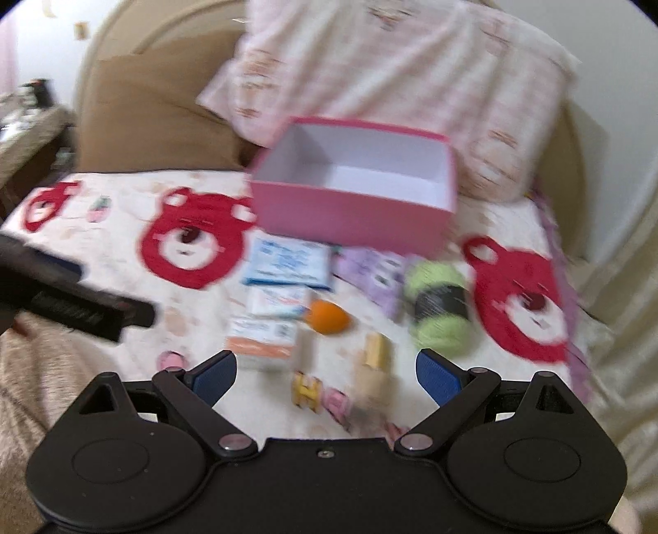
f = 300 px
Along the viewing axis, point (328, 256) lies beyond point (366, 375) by 4.6 inches.
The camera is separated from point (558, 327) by 13.9 inches.
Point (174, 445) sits 2.0 inches from the camera.
